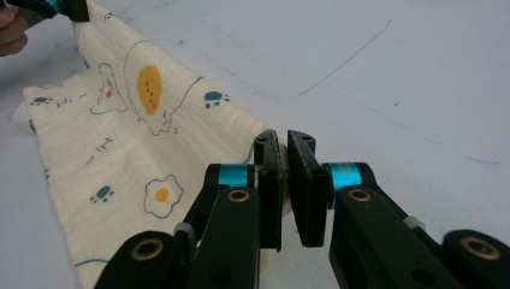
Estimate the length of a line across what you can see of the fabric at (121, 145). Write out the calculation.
Actual size ≈ 13.6 cm
Edges: (63, 225), (181, 64)
Apparent size = √((181 - 63)² + (225 - 64)²) = 200 px
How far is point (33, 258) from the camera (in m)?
0.168
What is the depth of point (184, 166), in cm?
17.1
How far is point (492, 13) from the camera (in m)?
0.203
